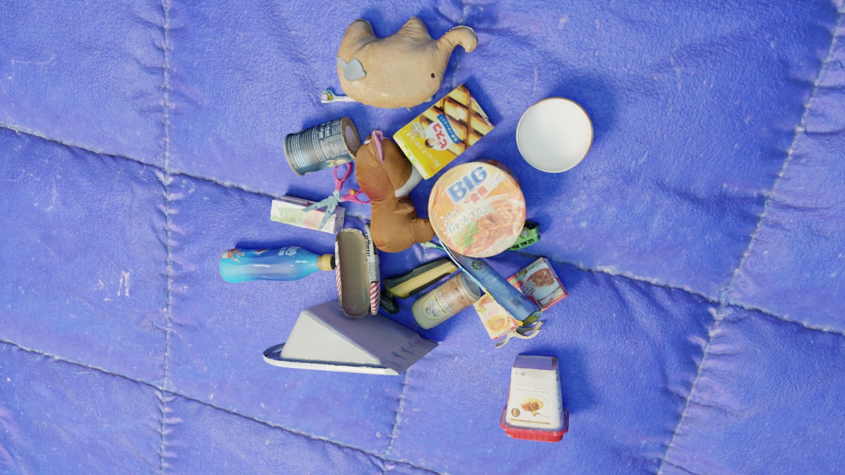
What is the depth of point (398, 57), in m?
0.900
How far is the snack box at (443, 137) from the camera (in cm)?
94.9
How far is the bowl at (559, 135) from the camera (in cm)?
93.1
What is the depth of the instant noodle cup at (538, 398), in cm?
106.5
